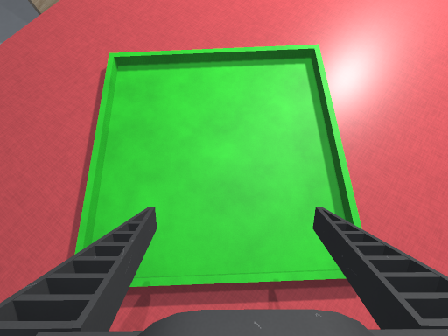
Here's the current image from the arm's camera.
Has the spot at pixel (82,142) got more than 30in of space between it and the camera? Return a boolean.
false
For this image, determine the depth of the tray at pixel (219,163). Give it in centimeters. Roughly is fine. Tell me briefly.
Looking through the camera, the tray at pixel (219,163) is about 29cm away.
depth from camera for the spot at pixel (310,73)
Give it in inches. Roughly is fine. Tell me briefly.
The spot at pixel (310,73) is at a depth of 13in.
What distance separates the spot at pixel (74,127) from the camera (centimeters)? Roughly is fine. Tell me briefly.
The spot at pixel (74,127) is at a depth of 32cm.
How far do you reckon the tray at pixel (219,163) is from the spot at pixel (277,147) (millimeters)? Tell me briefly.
The Euclidean distance from the tray at pixel (219,163) to the spot at pixel (277,147) measures 77mm.
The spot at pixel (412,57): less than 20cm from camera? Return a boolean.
false
